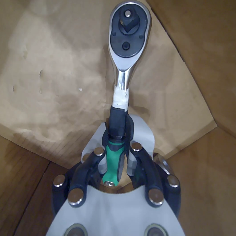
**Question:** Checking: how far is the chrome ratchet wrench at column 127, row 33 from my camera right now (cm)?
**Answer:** ~8.8 centimetres

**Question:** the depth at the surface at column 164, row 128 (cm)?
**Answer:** ~15.8 centimetres

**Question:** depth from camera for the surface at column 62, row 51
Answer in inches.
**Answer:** ~4.2 inches

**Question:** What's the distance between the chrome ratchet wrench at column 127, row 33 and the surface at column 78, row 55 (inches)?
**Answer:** ~2.1 inches

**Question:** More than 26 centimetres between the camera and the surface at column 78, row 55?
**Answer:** no

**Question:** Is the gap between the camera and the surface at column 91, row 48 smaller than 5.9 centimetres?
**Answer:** no

